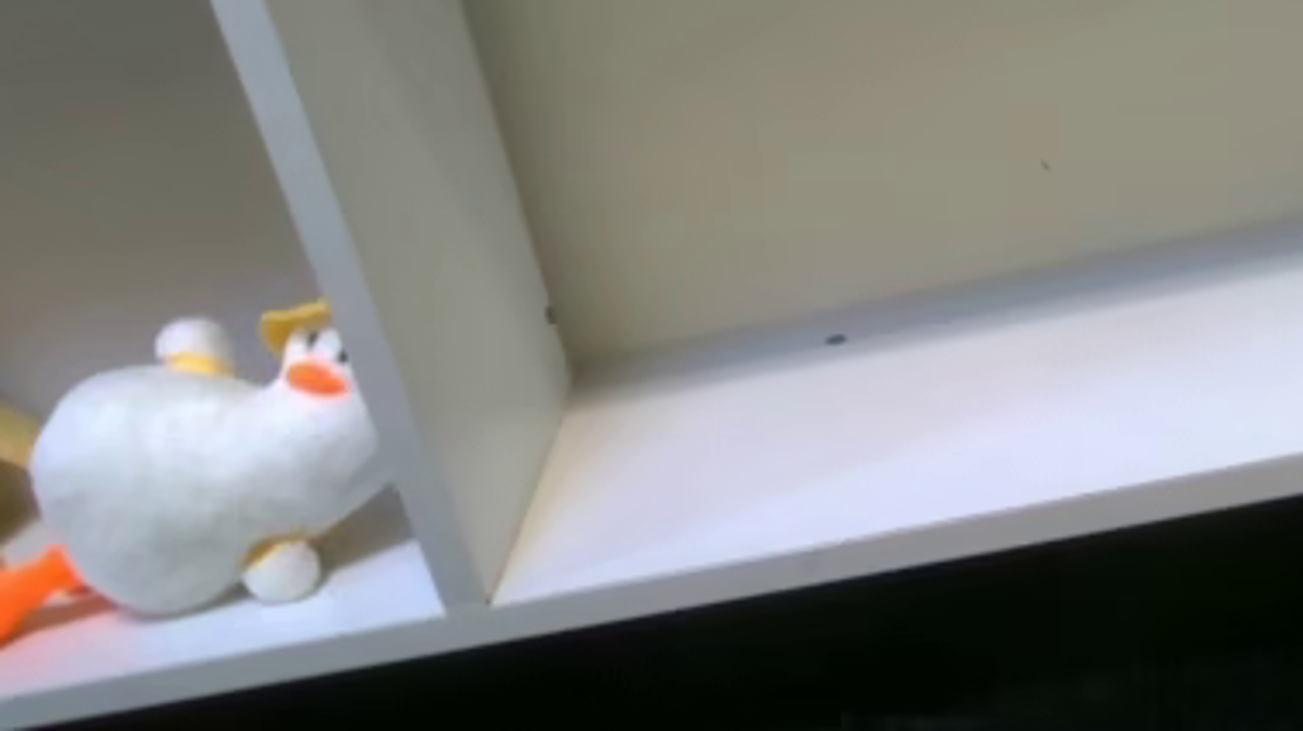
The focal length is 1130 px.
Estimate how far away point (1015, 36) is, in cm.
43.6
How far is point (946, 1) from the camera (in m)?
0.429
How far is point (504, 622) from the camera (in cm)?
32.0
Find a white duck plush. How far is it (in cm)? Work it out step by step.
Location: (201, 467)
Endpoints: (114, 372), (158, 613)
Size in the image = sqrt((158 - 114)^2 + (613 - 372)^2) = 245 px
True size ≈ 7.5 cm
Distance = focal length * true size / size in the image = 1130 * 7.5 / 245 = 34.6 cm
